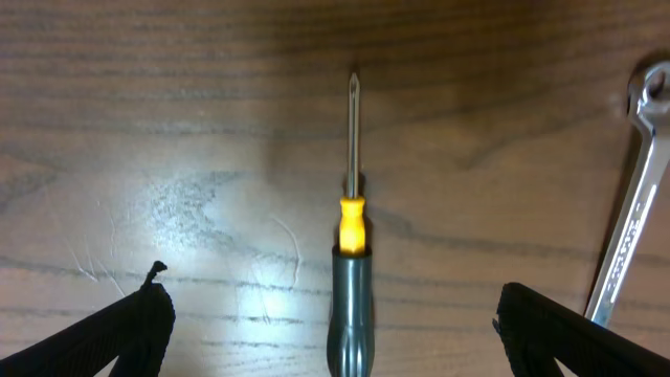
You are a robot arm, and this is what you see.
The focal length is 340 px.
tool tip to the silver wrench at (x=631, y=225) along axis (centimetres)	6
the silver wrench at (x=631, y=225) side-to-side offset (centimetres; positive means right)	+14
